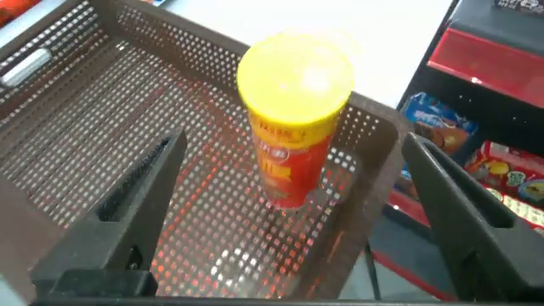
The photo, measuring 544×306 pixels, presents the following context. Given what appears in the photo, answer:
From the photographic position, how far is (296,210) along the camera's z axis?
0.338m

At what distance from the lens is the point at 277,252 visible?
0.321 metres

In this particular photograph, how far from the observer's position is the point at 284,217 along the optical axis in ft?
1.116
